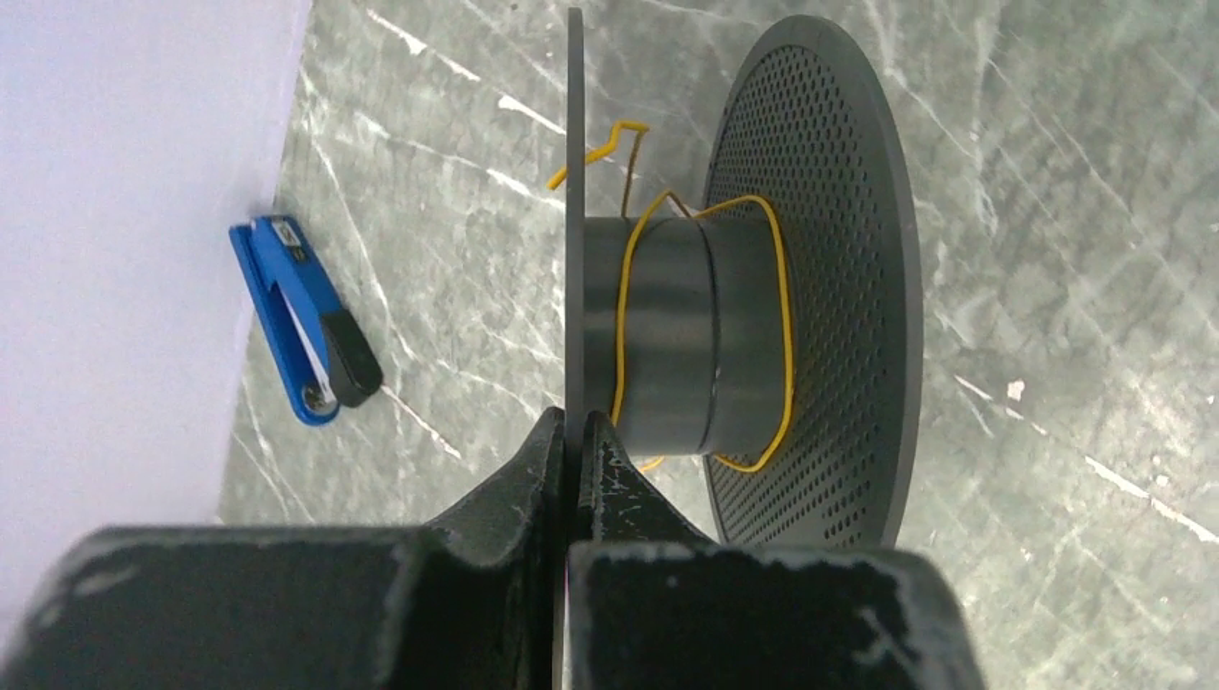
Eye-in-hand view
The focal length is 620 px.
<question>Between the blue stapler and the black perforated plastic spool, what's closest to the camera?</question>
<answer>black perforated plastic spool</answer>
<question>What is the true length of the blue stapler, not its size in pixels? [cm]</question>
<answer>14.4</answer>
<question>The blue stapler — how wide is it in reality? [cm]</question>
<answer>5.7</answer>
